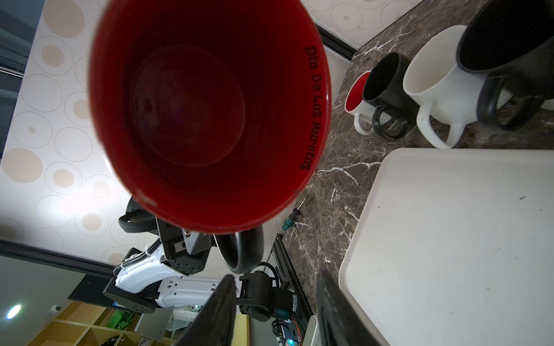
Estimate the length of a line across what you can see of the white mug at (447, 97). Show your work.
True size ≈ 12.9 cm
Edges: (429, 41), (461, 137)
Size in pixels = sqrt((461 - 429)^2 + (137 - 41)^2) = 101 px
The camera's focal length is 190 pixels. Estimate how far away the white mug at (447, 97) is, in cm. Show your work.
Distance from the camera = focal length * true size / size in pixels = 190 * 12.9 / 101 = 24.3 cm
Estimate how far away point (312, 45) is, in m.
0.100
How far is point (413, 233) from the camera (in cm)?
28.2
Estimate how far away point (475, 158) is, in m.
0.239
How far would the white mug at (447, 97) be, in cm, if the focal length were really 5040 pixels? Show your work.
Distance from the camera = focal length * true size / size in pixels = 5040 * 12.9 / 101 = 643.7 cm
